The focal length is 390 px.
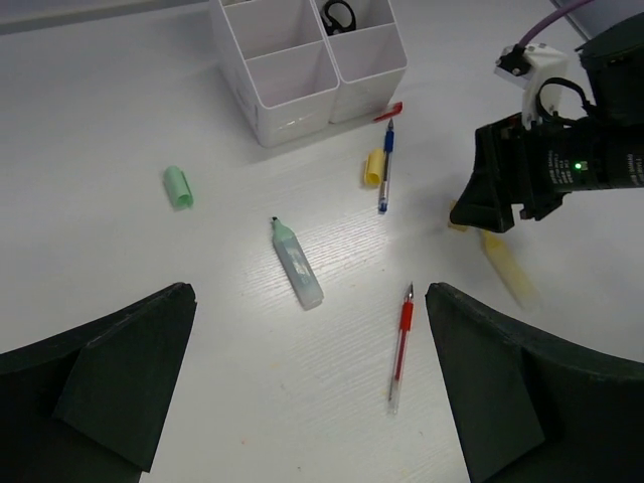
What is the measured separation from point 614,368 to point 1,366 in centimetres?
10.9

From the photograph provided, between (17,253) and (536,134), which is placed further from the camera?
(17,253)

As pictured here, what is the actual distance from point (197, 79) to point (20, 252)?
0.901 feet

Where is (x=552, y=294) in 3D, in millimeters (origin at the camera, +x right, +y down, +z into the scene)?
(265, 55, 455)

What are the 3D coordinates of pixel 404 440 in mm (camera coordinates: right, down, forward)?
(75, 182, 369)

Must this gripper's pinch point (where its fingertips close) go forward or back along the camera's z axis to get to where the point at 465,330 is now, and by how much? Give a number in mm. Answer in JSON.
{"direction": "back", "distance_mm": 38}

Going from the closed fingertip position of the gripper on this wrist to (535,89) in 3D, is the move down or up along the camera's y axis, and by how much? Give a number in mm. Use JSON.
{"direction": "up", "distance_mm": 148}

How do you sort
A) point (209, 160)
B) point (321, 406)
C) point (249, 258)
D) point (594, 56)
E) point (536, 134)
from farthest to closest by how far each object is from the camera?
point (209, 160) → point (249, 258) → point (321, 406) → point (536, 134) → point (594, 56)

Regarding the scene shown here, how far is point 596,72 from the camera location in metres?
0.264

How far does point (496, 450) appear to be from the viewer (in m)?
0.092

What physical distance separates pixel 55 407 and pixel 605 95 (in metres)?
0.340

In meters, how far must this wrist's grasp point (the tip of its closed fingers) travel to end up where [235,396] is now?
0.254

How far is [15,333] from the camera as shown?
34.9 centimetres

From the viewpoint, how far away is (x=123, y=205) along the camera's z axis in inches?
16.12

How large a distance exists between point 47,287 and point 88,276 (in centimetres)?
3.5

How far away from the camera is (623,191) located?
0.533 m

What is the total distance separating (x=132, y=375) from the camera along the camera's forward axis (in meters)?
0.105

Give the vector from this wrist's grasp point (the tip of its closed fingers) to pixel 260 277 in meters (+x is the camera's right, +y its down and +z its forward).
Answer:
(-0.061, 0.015, 0.256)

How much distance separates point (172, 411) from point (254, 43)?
1.284 feet

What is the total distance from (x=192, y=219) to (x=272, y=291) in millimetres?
114

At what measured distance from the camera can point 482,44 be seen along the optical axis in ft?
1.962

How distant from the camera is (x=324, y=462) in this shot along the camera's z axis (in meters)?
0.351

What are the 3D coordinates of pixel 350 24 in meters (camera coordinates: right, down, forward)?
(0.030, -0.264, 0.463)

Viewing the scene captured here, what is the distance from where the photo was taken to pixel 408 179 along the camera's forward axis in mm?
481

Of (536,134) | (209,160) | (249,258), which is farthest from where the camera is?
(209,160)

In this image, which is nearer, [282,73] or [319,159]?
[282,73]

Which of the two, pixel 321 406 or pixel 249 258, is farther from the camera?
pixel 249 258
